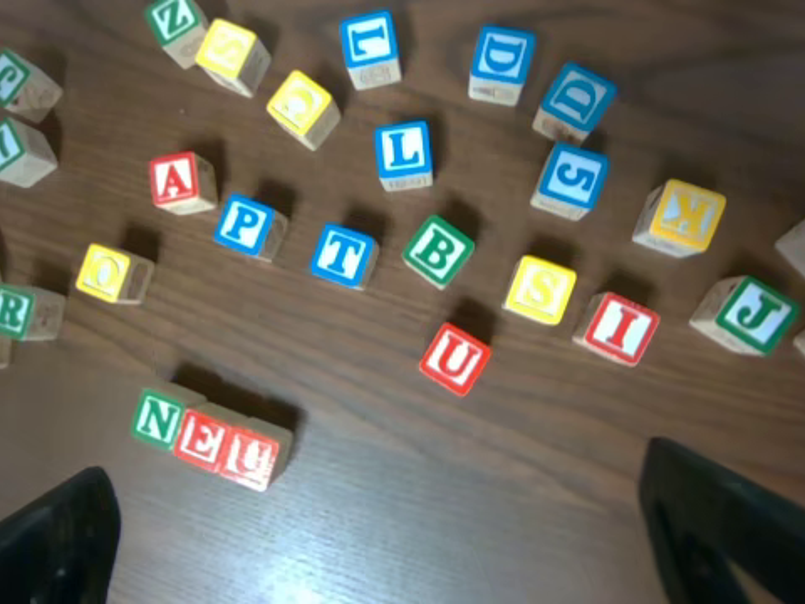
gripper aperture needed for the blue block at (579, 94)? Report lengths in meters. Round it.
0.03
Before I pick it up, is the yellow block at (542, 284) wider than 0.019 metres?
yes
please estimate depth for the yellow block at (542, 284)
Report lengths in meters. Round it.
0.29
